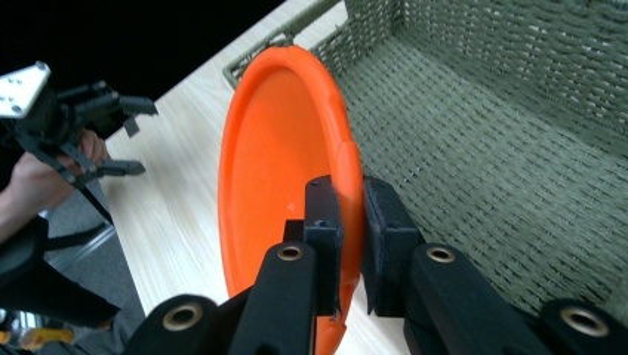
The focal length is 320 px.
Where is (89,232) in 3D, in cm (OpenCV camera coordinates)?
(-98.0, 24.4, 139.8)

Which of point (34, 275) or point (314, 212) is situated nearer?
point (314, 212)

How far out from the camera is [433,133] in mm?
365

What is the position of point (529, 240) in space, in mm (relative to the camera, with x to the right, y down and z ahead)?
(193, 56, 286)

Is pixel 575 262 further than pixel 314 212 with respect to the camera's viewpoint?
Yes

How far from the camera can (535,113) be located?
0.34 metres

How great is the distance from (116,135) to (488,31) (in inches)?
23.14

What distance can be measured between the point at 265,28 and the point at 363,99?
0.27m

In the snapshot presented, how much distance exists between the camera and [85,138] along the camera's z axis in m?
0.40

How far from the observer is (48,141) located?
1.139 ft

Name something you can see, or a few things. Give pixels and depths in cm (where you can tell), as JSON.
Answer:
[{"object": "basket floor", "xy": [476, 141], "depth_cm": 34.5}, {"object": "orange plate", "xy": [283, 156]}]

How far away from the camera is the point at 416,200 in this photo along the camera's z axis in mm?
335

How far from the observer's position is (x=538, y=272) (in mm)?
273

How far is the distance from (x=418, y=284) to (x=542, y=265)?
0.28 m

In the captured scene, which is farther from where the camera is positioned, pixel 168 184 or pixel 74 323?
pixel 74 323

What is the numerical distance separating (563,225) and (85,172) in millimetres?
481

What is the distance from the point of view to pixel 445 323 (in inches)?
2.12

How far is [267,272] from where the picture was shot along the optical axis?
0.212 feet
